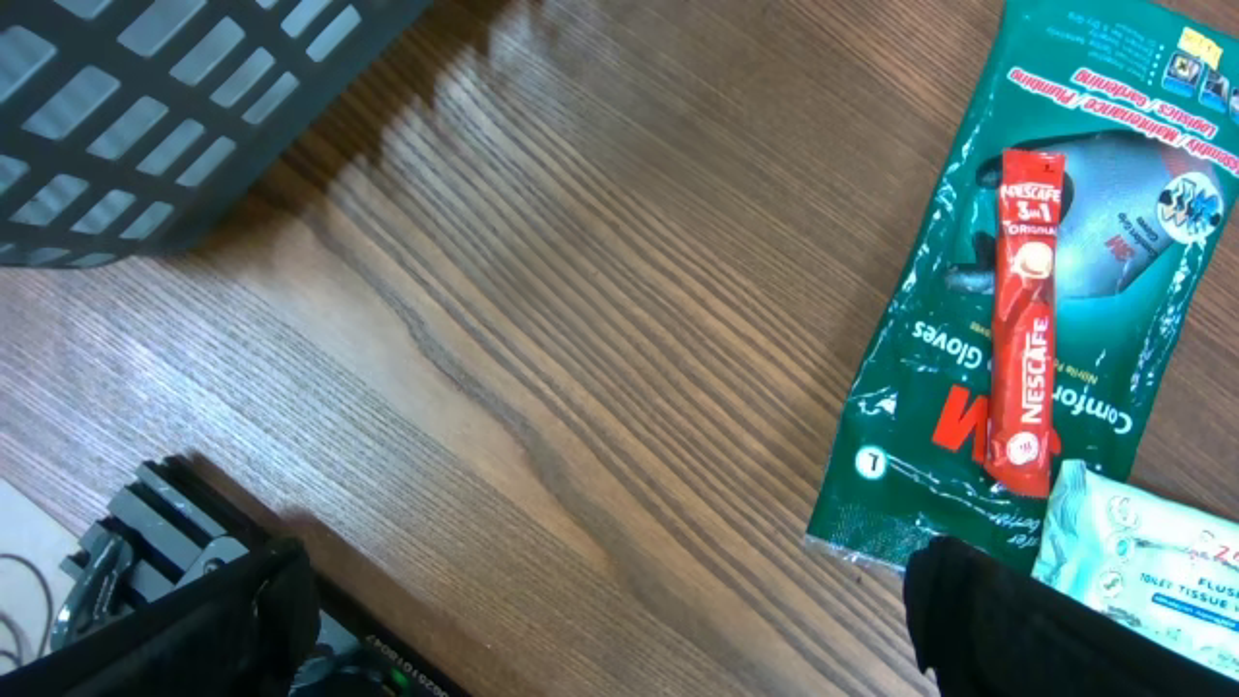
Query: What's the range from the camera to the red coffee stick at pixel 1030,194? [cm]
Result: 28.1 centimeters
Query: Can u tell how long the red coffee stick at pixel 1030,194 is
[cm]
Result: 15.3 centimeters
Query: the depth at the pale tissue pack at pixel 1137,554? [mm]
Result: 265 millimeters
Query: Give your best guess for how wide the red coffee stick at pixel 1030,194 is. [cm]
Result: 2.5 centimeters
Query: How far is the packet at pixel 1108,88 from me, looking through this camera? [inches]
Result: 11.3 inches
